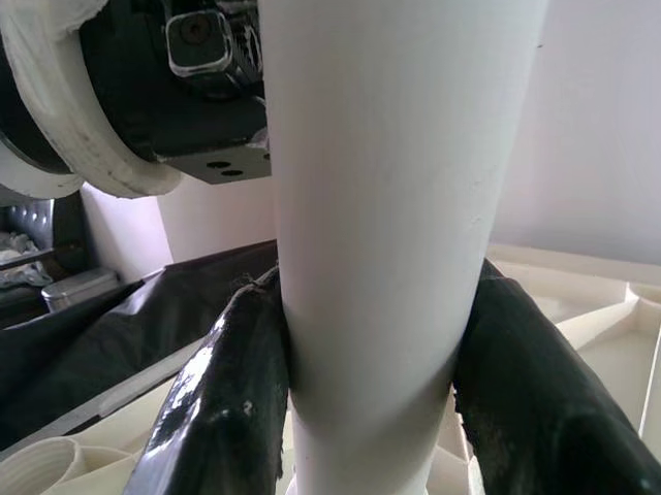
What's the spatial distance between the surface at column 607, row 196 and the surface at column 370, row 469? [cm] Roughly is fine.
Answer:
Around 47 cm, point to point.
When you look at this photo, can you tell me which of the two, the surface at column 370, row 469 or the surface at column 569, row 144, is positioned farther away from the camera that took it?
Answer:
The surface at column 569, row 144, by depth.
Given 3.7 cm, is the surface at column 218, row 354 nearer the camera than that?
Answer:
No.
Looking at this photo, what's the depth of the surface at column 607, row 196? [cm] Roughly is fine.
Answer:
Maybe 44 cm.
